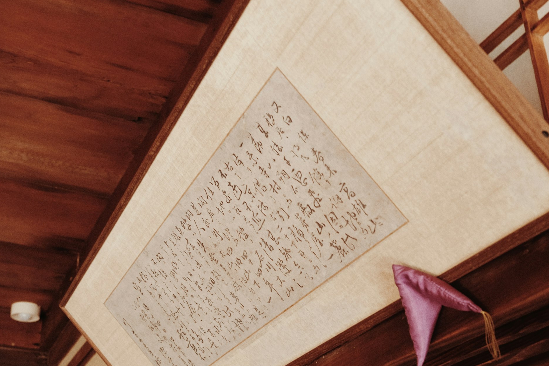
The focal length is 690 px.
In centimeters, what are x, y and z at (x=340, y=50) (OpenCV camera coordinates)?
(11, -23, 122)

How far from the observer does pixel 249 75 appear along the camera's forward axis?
4.62 feet

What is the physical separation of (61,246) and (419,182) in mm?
2857

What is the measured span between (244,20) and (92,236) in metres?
2.41

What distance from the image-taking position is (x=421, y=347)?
1.23 m

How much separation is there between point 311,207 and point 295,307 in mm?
282

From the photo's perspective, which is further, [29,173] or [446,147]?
[29,173]

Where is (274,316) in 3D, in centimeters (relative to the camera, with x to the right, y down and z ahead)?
(0, 32, 163)

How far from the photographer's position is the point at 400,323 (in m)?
1.35

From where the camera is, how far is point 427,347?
124 centimetres

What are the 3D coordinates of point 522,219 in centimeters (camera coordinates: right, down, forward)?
(38, 6, 107)

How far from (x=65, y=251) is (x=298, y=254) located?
2536mm

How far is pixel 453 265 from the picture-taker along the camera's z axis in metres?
1.19

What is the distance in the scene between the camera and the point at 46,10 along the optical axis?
2230 mm

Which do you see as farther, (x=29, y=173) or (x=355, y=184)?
(x=29, y=173)

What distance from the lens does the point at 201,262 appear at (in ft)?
5.90

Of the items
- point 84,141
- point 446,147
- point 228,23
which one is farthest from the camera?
point 84,141

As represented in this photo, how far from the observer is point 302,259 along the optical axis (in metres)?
1.48

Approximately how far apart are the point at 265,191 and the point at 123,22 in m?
1.08

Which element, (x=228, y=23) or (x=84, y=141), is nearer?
(x=228, y=23)

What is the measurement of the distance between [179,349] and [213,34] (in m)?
0.93

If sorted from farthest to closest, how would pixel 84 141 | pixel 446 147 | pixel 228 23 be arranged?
pixel 84 141 > pixel 228 23 > pixel 446 147

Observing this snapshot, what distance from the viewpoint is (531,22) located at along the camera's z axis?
4.08 feet
